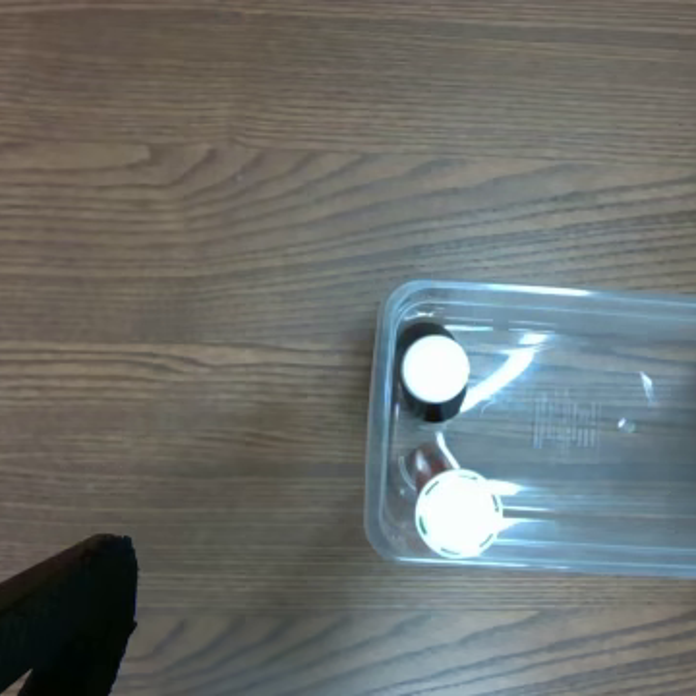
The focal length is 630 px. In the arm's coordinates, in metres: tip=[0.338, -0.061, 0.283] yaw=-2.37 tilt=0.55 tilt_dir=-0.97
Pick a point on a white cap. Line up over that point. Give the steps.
White cap: at (459, 511)
Where the gripper would land: (383, 447)
Error right in the image ≈ 0.026 m
Error up in the image ≈ -0.014 m
Image right, in the arm's axes = (cos(yaw), sin(yaw)) = (cos(-2.37), sin(-2.37)) = (-0.717, -0.697)
Image up, in the arm's axes = (-sin(yaw), cos(yaw)) = (0.697, -0.717)
Move = error right · image right + error up · image up = 0.026 · (-0.717, -0.697) + (-0.014) · (0.697, -0.717) = (-0.028, -0.008) m
Target = tip + move = (0.338, -0.061) + (-0.028, -0.008) = (0.310, -0.069) m
Length of the move = √((-0.028)² + (-0.008)²) = 0.029 m
Lined up already (within 0.02 m)? 0.029 ≥ 0.02, so no
